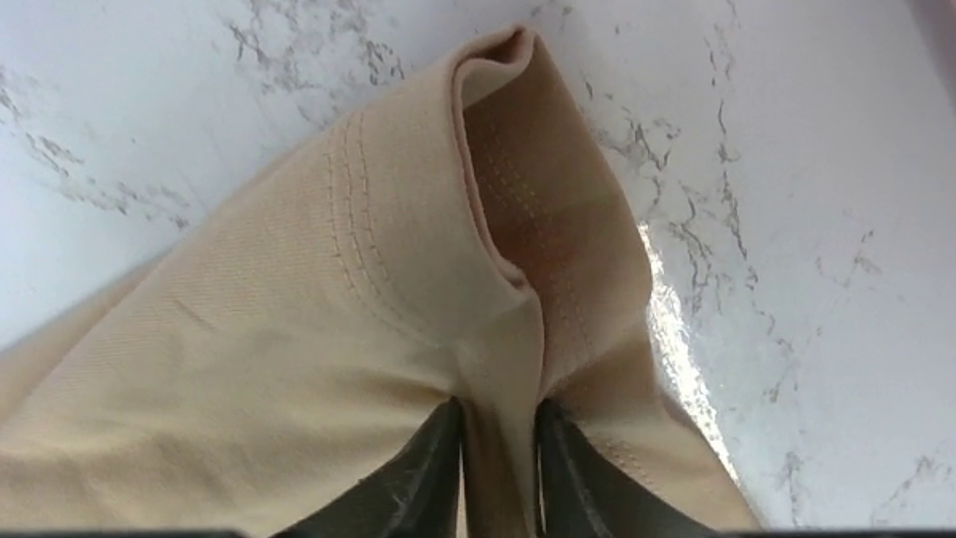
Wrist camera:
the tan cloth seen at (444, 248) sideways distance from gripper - Left: 1 centimeter
